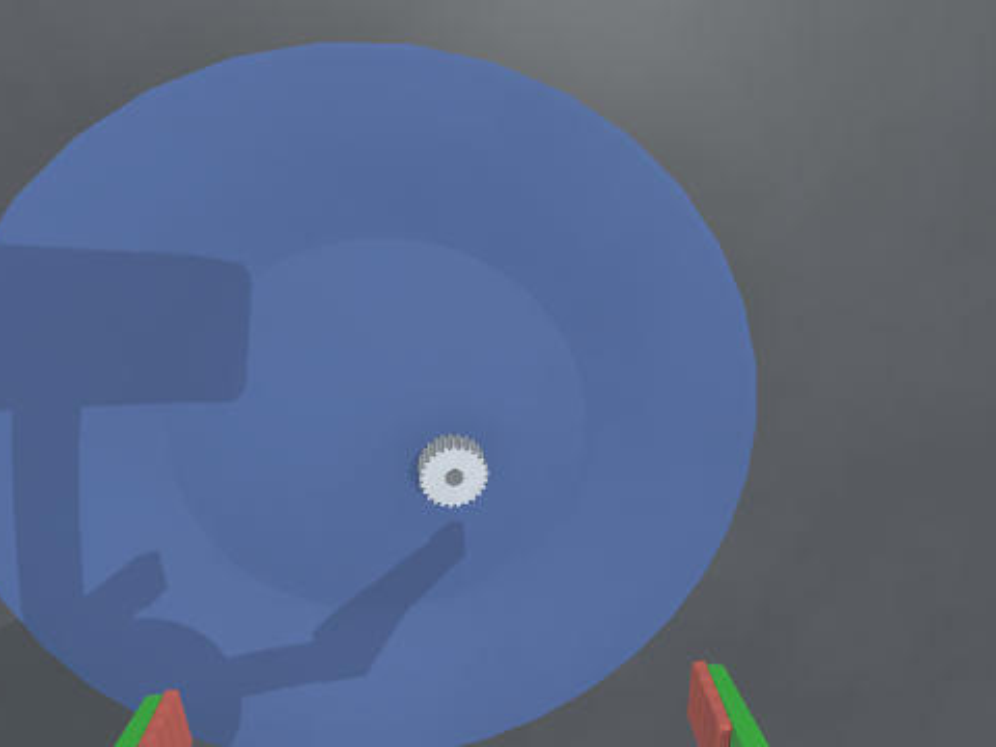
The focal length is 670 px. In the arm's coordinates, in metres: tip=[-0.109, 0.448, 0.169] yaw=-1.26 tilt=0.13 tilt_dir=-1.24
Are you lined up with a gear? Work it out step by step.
Gear: pixel (455, 480)
Going straight down, the gripper lands at: (410, 450)
Gap right in the picture ~ 0.014 m
Gap up in the picture ~ -0.010 m
Picture right, in the arm's axes = (cos(yaw), sin(yaw)) = (cos(-1.26), sin(-1.26)) = (0.306, -0.952)
Picture up, in the arm's axes = (-sin(yaw), cos(yaw)) = (0.952, 0.306)
Move = gap right * picture right + gap up * picture up = 0.014 * (0.306, -0.952) + (-0.010) * (0.952, 0.306) = (-0.005, -0.016) m
New position = tip + move = (-0.109, 0.448) + (-0.005, -0.016) = (-0.114, 0.432) m
Distance to move = sqrt((-0.005)**2 + (-0.016)**2) = 0.017 m
Lined up (within 0.02 m)? 0.017 < 0.02, so yes
